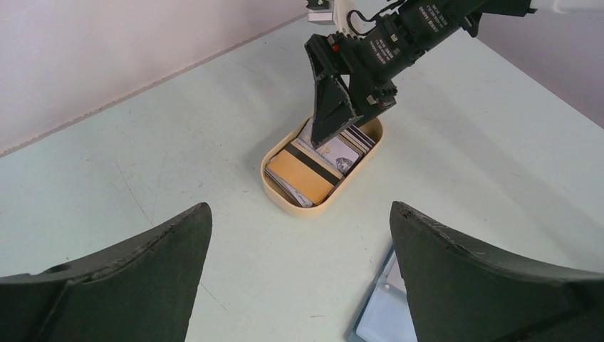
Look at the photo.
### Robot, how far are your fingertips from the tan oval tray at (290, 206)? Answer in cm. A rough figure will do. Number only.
23

